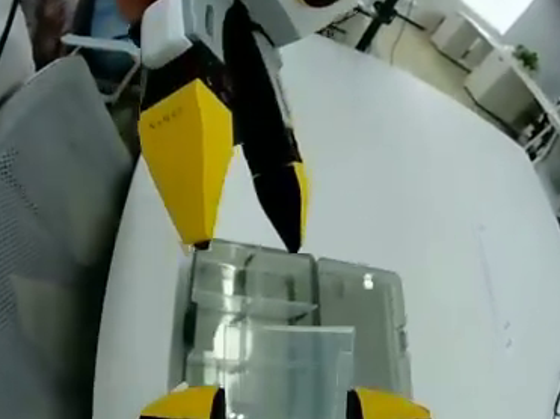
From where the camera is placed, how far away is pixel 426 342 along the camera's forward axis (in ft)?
1.156

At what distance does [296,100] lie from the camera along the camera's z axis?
1.678 ft

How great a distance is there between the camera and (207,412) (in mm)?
78

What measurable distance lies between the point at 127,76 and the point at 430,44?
456.4cm

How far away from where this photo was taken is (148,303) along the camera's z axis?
26.9 cm

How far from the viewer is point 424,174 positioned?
21.30 inches

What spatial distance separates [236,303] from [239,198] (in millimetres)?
127

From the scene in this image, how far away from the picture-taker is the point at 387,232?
0.424m

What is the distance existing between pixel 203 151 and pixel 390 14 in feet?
3.203

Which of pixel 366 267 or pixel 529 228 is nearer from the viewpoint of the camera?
pixel 366 267

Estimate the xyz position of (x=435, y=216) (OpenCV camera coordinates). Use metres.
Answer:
(0.259, 0.006, 0.489)

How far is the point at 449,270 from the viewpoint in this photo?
0.435m

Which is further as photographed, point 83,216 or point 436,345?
point 436,345

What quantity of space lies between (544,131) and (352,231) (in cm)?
373.8

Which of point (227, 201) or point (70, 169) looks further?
point (227, 201)

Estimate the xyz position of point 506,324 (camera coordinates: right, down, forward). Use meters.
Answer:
(0.399, 0.190, 0.430)

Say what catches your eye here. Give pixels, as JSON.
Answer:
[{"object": "box", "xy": [295, 294]}, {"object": "pale clear rectangle", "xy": [289, 371]}]

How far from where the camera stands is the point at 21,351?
17.1 centimetres
